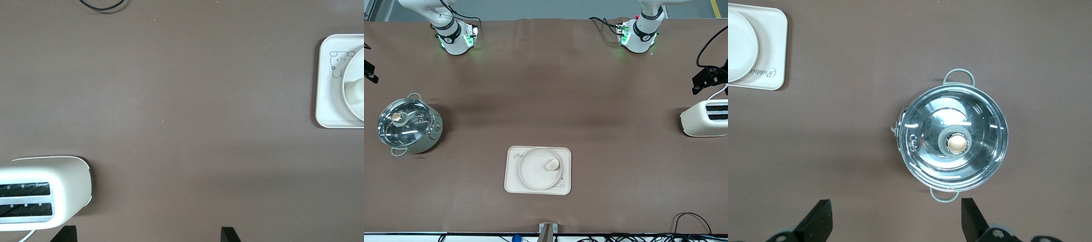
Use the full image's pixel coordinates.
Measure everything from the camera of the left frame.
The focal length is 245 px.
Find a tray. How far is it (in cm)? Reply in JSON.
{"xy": [332, 89], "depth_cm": 58.9}
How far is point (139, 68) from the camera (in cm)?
60.2
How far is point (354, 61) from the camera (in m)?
0.578
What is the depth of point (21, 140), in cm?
62.6
